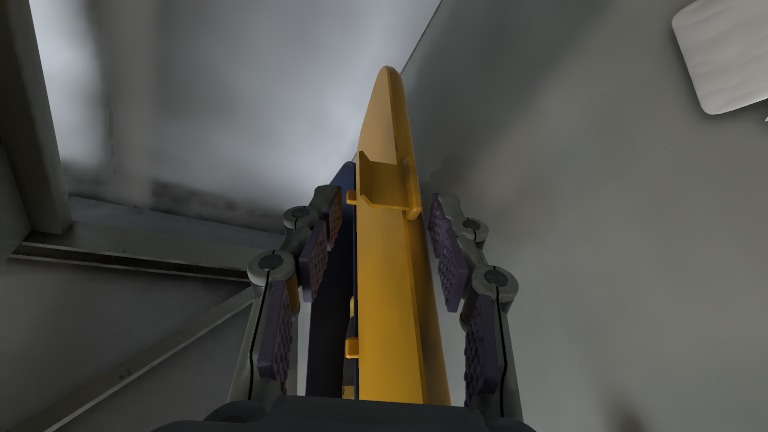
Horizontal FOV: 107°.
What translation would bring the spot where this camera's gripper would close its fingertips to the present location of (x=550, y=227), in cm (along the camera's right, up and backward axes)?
(9.7, -0.2, -2.7)

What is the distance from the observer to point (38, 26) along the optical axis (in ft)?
1.245

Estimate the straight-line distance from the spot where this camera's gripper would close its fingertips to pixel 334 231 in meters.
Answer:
0.025

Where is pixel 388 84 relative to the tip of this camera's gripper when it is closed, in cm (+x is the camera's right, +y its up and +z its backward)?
(0.2, 9.3, -5.3)

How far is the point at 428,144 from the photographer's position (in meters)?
0.296

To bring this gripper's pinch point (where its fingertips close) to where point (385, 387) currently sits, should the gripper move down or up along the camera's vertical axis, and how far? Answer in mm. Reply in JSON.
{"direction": "down", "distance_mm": 81}

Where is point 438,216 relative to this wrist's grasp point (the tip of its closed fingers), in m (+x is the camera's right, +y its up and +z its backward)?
(0.025, 0.004, 0.004)

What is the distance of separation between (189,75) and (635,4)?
54.8 centimetres

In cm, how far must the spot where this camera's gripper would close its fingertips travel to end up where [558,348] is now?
11.2

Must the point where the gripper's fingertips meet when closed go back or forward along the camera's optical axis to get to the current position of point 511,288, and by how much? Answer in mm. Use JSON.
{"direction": "back", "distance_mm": 49}

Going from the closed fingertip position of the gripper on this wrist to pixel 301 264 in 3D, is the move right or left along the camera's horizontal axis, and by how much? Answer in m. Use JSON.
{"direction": "left", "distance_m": 0.029}

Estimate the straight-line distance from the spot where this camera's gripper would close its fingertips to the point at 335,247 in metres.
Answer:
0.227

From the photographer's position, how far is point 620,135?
0.482 ft

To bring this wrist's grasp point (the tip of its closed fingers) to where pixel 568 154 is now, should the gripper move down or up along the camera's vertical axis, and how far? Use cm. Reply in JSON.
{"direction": "up", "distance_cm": 4.1}

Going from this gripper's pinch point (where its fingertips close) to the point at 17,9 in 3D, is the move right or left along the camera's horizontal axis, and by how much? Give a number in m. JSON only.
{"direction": "left", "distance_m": 0.343}

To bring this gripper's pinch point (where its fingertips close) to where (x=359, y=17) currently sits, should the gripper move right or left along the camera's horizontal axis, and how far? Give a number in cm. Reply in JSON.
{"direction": "left", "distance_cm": 3.9}

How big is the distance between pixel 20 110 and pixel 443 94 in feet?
1.520

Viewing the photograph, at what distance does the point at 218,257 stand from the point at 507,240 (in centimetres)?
53.9

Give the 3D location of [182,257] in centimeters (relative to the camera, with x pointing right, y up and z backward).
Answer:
(-36.3, -7.5, -51.3)

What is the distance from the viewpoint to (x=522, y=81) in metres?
0.209
